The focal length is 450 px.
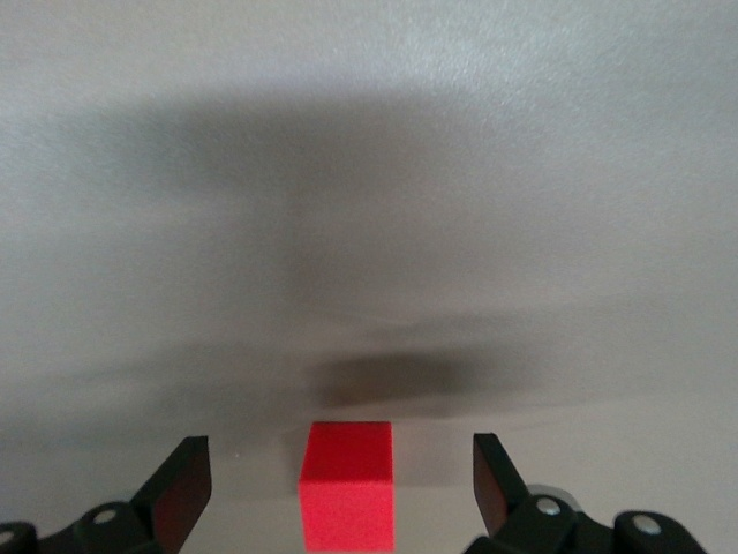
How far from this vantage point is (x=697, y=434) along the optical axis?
0.192 metres

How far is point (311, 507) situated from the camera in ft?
0.550

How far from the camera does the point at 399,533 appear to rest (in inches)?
8.53

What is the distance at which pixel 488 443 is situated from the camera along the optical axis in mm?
137

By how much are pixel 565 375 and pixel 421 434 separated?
0.066 meters

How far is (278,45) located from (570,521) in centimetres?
15.3

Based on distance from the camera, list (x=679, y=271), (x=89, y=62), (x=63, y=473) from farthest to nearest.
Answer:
1. (x=63, y=473)
2. (x=679, y=271)
3. (x=89, y=62)

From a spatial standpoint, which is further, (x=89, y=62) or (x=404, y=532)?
(x=404, y=532)

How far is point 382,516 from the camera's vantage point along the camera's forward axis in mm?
169

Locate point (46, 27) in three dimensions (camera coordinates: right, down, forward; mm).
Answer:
(-102, -79, 140)

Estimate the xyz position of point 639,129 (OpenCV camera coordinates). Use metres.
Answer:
(0.089, -0.050, 0.147)

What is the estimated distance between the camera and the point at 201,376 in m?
0.186

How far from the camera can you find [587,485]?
8.00 inches

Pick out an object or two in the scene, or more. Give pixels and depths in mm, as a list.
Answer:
- red cube (346, 489): 165 mm

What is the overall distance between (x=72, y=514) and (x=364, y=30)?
25.3cm

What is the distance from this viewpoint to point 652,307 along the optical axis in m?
0.171

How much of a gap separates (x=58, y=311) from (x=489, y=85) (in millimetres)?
183

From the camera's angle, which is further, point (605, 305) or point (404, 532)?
point (404, 532)
